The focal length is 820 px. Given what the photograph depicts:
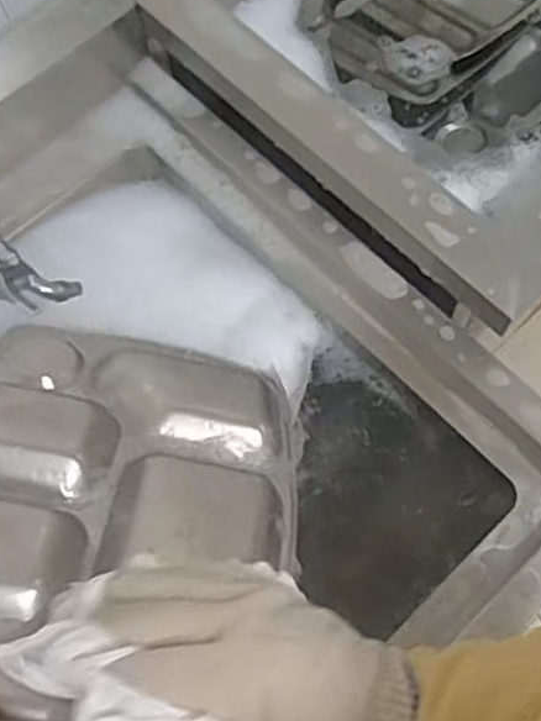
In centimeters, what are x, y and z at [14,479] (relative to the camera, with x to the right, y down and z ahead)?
(-17.4, 8.1, 57.0)

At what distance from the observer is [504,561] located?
0.748 metres

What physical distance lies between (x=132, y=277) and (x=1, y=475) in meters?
0.407

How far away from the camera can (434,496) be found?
85.5cm

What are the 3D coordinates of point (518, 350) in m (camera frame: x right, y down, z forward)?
(0.501, -0.022, 1.635)

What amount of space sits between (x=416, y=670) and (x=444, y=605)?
13.23 inches

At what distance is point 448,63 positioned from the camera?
995 millimetres

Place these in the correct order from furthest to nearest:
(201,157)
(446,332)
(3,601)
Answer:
1. (201,157)
2. (446,332)
3. (3,601)

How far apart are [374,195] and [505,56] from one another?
41.3cm

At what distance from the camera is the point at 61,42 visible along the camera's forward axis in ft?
2.947

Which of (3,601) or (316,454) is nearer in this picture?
(3,601)

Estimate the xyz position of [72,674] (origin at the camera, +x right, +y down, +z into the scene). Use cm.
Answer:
(-10.3, 16.4, 43.9)

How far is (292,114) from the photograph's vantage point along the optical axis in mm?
820

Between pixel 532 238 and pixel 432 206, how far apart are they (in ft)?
0.327

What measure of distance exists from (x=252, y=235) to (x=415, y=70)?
1.017ft

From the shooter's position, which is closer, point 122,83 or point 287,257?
point 287,257

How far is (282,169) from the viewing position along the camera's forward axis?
89.7cm

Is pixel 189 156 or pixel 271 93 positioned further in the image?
pixel 189 156

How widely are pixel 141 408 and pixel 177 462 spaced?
6.6 centimetres

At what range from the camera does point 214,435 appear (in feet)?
2.085

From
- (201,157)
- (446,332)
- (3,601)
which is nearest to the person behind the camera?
(3,601)

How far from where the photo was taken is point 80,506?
22.56 inches

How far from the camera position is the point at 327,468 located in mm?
866
